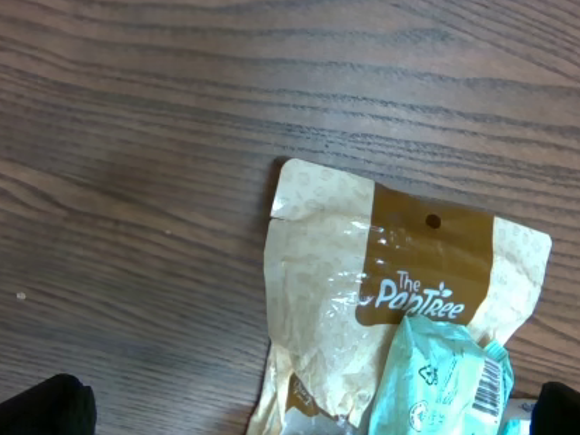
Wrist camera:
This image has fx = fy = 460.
1. If the hand keeps moving straight where it points, how far until the fingertips are level with the cream-and-brown snack bag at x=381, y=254 (cm)? Round it. Digits only.
11
2. how far is the hand from the teal packet at x=445, y=386 at the finger tips
In cm, please. Round it. Digits only.
13
3. Does the cream-and-brown snack bag appear on the right-hand side relative to the gripper? True or false?
True.
